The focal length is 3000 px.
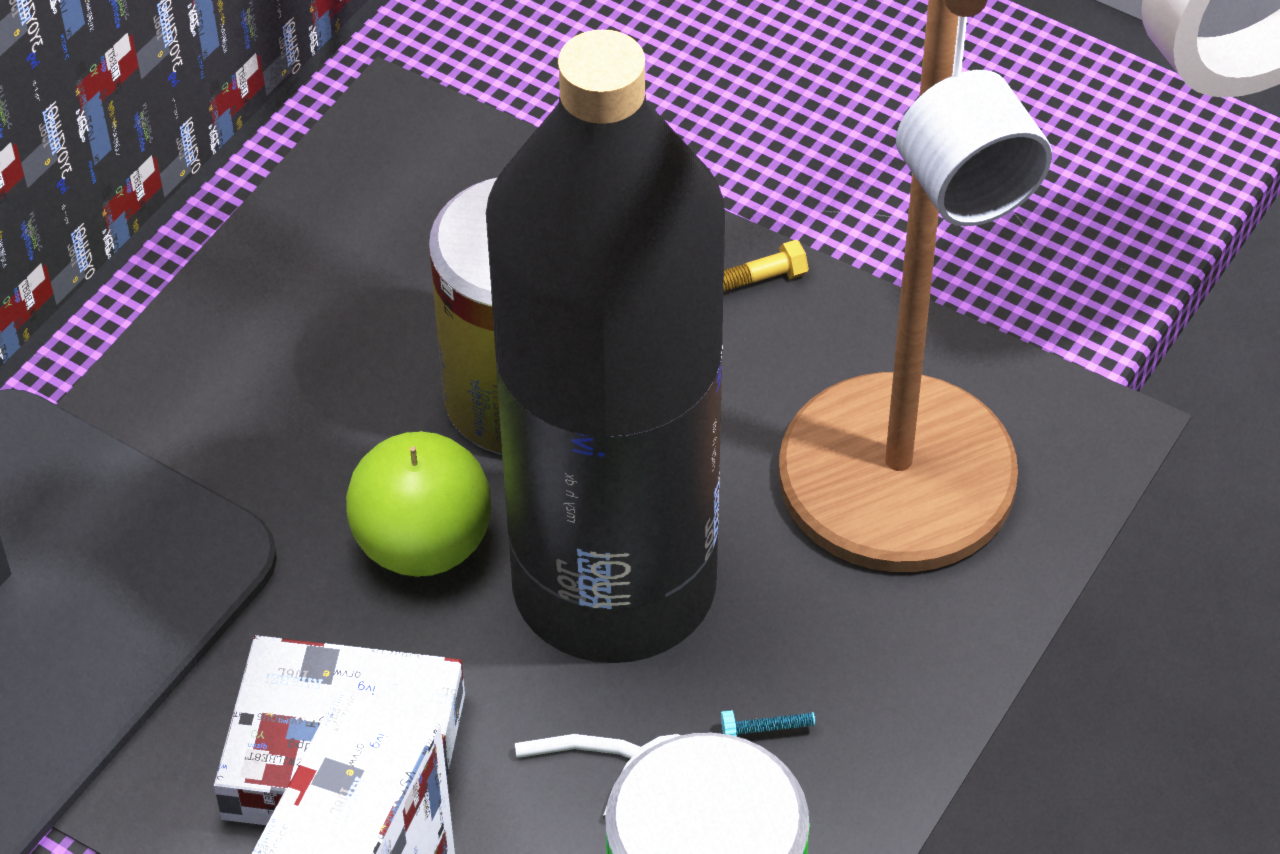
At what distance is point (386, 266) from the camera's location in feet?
4.58

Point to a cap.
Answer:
(973,148)

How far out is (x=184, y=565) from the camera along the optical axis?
1280 mm

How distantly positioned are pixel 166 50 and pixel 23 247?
0.320 ft

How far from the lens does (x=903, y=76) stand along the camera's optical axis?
4.827ft

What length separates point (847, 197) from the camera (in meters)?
1.42

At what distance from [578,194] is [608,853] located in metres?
0.24

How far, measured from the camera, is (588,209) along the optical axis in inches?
41.81

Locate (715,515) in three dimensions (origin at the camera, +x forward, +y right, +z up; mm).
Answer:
(1232, 31, -36)

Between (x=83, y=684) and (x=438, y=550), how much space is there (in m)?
0.16

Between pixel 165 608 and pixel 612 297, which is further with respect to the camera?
pixel 165 608

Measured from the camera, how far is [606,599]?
1.22m

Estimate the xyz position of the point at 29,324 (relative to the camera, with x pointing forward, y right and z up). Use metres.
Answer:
(1.184, -0.241, 0.040)

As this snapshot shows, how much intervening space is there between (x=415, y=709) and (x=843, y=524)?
0.673 ft

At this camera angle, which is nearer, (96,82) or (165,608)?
(96,82)

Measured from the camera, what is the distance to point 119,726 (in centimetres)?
123.0

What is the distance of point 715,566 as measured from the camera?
4.148ft

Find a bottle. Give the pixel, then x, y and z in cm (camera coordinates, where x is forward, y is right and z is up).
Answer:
[609, 364], at (110.3, -1.1, 2.3)

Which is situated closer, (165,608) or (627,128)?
(627,128)
